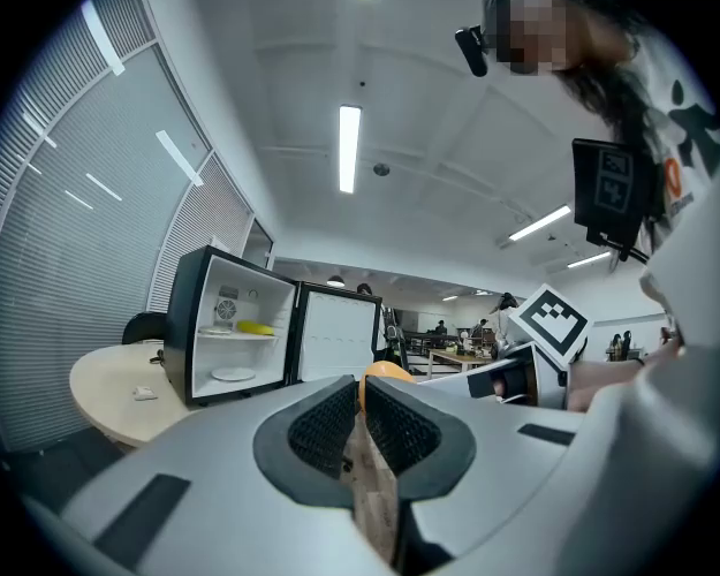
measured depth of the surface at x=410, y=273 ... 3.22 meters
estimated depth of the surface at x=479, y=204 ... 2.53 meters
the surface at x=340, y=144-to-surface at x=250, y=236 depth gap ... 0.85 meters
the surface at x=340, y=229 camera range ... 3.08 meters
camera depth of the surface at x=313, y=258 ... 3.03 meters
the surface at x=316, y=305 range from camera ... 0.74 meters
the surface at x=250, y=236 → the surface at x=340, y=229 length ... 1.54 meters
